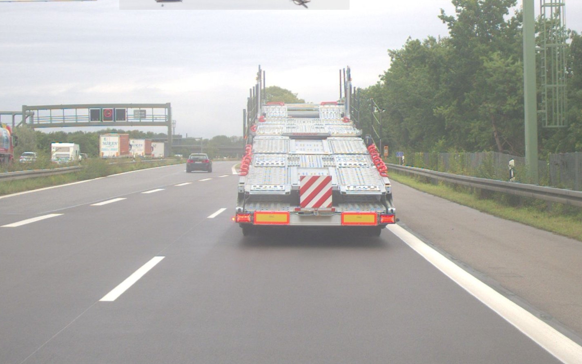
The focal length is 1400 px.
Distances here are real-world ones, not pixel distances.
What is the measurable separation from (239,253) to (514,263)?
3.96 metres

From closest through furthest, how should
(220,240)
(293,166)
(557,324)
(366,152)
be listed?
(557,324)
(220,240)
(293,166)
(366,152)

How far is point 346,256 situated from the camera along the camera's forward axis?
21.1 m

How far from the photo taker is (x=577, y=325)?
12.4m

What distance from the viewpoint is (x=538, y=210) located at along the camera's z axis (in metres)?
32.9

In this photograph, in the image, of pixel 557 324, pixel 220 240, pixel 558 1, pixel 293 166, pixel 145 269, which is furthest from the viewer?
pixel 558 1

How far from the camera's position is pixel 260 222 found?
69.8 ft

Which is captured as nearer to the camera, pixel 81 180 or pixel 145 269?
pixel 145 269

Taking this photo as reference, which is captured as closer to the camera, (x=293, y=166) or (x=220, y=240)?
(x=220, y=240)

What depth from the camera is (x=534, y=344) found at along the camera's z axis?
11.0 m

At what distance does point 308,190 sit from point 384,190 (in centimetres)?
116

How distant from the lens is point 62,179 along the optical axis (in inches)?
2410

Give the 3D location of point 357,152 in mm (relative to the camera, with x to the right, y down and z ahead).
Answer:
(1247, -541, 26164)

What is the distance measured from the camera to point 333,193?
21038 millimetres

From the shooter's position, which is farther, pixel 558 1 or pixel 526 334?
pixel 558 1

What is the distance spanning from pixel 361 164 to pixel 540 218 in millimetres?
6366

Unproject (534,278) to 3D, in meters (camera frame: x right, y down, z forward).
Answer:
(2.90, 1.14, 16.68)

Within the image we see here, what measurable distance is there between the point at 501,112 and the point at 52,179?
88.6 feet

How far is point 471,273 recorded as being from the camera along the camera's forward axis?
17.4 m

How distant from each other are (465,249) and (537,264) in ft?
8.54

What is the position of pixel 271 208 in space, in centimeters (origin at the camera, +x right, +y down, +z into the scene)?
(-30, 40, 2135)

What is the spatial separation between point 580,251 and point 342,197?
3733 mm

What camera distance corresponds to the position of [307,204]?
21085mm
